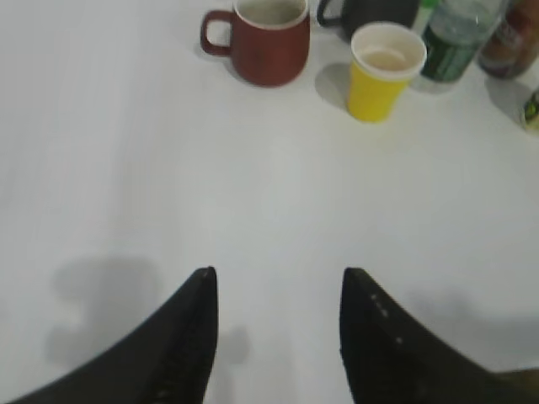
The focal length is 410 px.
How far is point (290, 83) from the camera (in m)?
0.472
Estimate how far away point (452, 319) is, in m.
0.338
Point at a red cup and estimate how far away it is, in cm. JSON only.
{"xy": [270, 33], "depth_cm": 40.6}
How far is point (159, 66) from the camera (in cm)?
48.0
